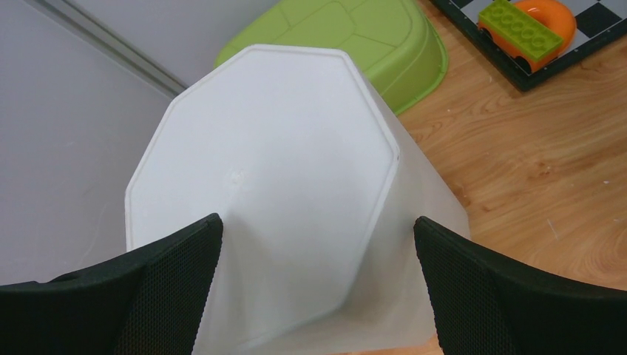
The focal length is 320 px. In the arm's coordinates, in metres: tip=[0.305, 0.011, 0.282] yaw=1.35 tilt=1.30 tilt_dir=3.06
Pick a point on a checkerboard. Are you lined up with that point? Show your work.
Checkerboard: pixel (597, 22)
Where the gripper would land, going straight down: (317, 220)
Offset right in the image ≈ 0.227 m
Offset up in the image ≈ 0.270 m
Image right, in the arm's axes = (cos(yaw), sin(yaw)) = (cos(1.35), sin(1.35)) = (0.219, 0.976)
Image up, in the arm's axes = (-sin(yaw), cos(yaw)) = (-0.976, 0.219)
Move = offset right × image right + offset up × image up = 0.227 × (0.219, 0.976) + 0.270 × (-0.976, 0.219) = (-0.214, 0.281) m
Target = tip + move = (0.305, 0.011) + (-0.214, 0.281) = (0.091, 0.292) m
Length of the move = √((-0.214)² + 0.281²) = 0.353 m
Lined up (within 0.02 m)? 0.353 ≥ 0.02, so no
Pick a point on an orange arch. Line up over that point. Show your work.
Orange arch: pixel (554, 20)
Where the gripper would land, going straight down: (317, 220)
Offset right in the image ≈ 0.184 m
Offset up in the image ≈ 0.274 m
Image right, in the arm's axes = (cos(yaw), sin(yaw)) = (cos(1.35), sin(1.35)) = (0.219, 0.976)
Image up, in the arm's axes = (-sin(yaw), cos(yaw)) = (-0.976, 0.219)
Move = offset right × image right + offset up × image up = 0.184 × (0.219, 0.976) + 0.274 × (-0.976, 0.219) = (-0.227, 0.240) m
Target = tip + move = (0.305, 0.011) + (-0.227, 0.240) = (0.078, 0.251) m
Length of the move = √((-0.227)² + 0.240²) = 0.330 m
Lined up before the move (within 0.02 m)? 0.330 ≥ 0.02, so no
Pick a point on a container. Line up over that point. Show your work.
Container: pixel (384, 32)
Where the gripper would land, going straight down: (317, 220)
Offset right in the image ≈ -0.001 m
Offset up in the image ≈ 0.293 m
Image right, in the arm's axes = (cos(yaw), sin(yaw)) = (cos(1.35), sin(1.35)) = (0.219, 0.976)
Image up, in the arm's axes = (-sin(yaw), cos(yaw)) = (-0.976, 0.219)
Move = offset right × image right + offset up × image up = -0.001 × (0.219, 0.976) + 0.293 × (-0.976, 0.219) = (-0.286, 0.063) m
Target = tip + move = (0.305, 0.011) + (-0.286, 0.063) = (0.019, 0.074) m
Length of the move = √((-0.286)² + 0.063²) = 0.293 m
Lined up before the move (within 0.02 m)? 0.293 ≥ 0.02, so no
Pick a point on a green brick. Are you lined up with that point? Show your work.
Green brick: pixel (506, 20)
Where the gripper would land, going straight down: (317, 220)
Offset right in the image ≈ 0.138 m
Offset up in the image ≈ 0.284 m
Image right, in the arm's axes = (cos(yaw), sin(yaw)) = (cos(1.35), sin(1.35)) = (0.219, 0.976)
Image up, in the arm's axes = (-sin(yaw), cos(yaw)) = (-0.976, 0.219)
Move = offset right × image right + offset up × image up = 0.138 × (0.219, 0.976) + 0.284 × (-0.976, 0.219) = (-0.247, 0.197) m
Target = tip + move = (0.305, 0.011) + (-0.247, 0.197) = (0.058, 0.208) m
Length of the move = √((-0.247)² + 0.197²) = 0.316 m
Lined up (within 0.02 m)? 0.316 ≥ 0.02, so no
